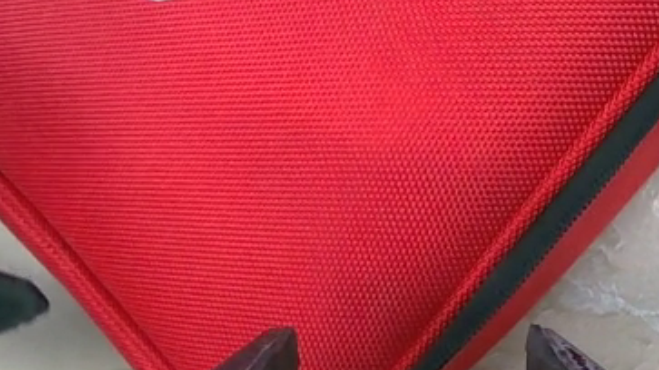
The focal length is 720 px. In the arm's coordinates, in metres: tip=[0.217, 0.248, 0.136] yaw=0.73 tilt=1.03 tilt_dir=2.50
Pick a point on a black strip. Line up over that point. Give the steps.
Black strip: pixel (603, 165)
Spot straight below the gripper: (441, 346)
Error right in the picture ≈ 0.040 m
Error up in the picture ≈ 0.041 m
Picture right, in the arm's axes = (cos(yaw), sin(yaw)) = (cos(0.73), sin(0.73)) = (0.745, 0.667)
Picture up, in the arm's axes = (-sin(yaw), cos(yaw)) = (-0.667, 0.745)
Move = error right · picture right + error up · picture up = 0.040 · (0.745, 0.667) + 0.041 · (-0.667, 0.745) = (0.002, 0.057) m
Goal = tip + move = (0.217, 0.248) + (0.002, 0.057) = (0.219, 0.305) m
Distance to move = √(0.002² + 0.057²) = 0.057 m
Lined up before moving (within 0.02 m)? 0.057 ≥ 0.02, so no
